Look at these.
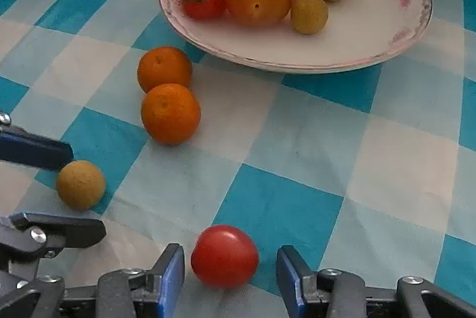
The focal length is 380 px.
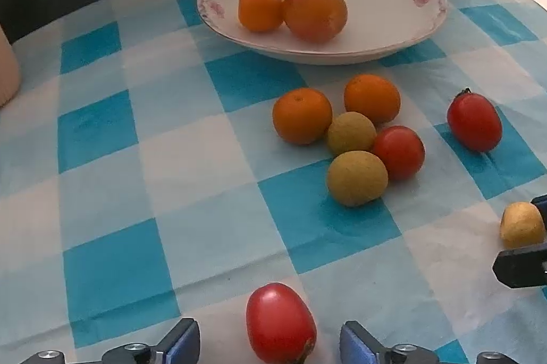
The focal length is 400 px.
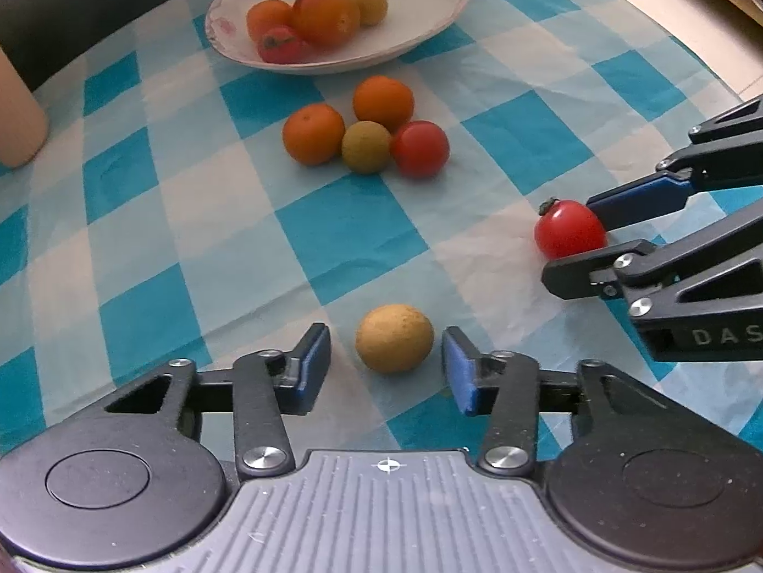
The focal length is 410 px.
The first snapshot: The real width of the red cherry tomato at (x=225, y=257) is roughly 2.5 cm.
